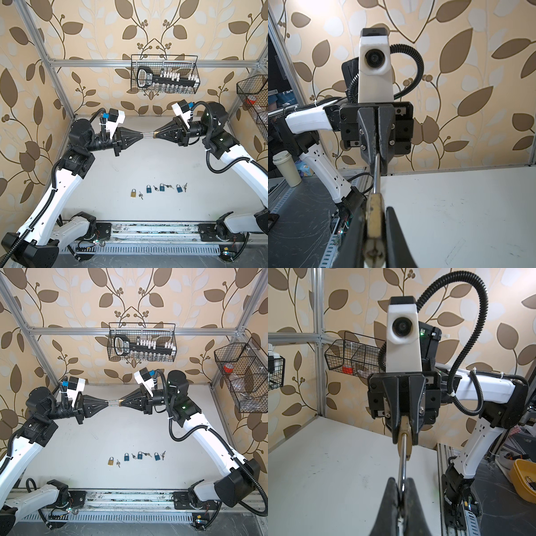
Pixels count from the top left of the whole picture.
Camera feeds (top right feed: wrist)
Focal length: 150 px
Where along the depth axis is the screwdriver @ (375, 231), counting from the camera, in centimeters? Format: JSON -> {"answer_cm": 7.6}
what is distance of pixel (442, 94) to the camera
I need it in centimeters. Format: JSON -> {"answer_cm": 67.7}
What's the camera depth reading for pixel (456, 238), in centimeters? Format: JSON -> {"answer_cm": 51.3}
